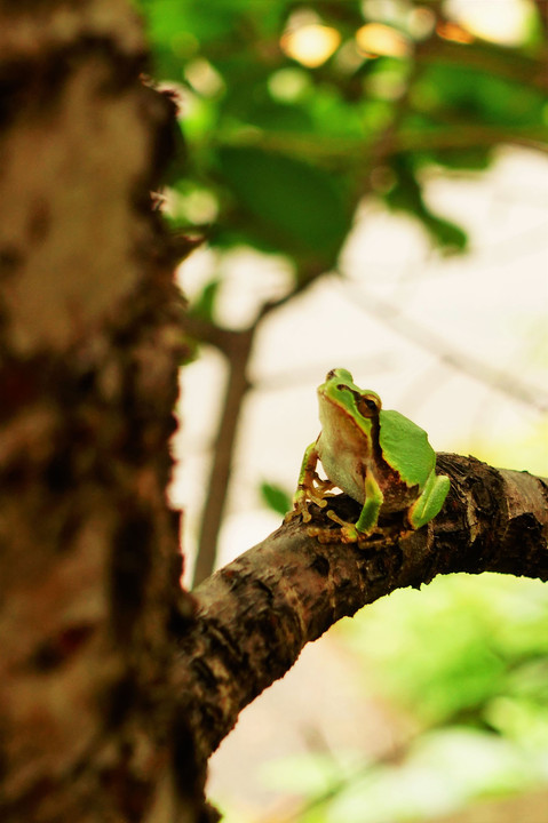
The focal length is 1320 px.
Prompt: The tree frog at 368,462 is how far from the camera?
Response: approx. 28 cm

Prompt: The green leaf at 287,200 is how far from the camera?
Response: approx. 40 cm

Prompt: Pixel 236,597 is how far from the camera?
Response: approx. 20 cm

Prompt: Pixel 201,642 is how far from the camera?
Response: approx. 19 cm

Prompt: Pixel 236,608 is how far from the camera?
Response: approx. 20 cm

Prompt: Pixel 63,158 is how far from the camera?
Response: approx. 16 cm

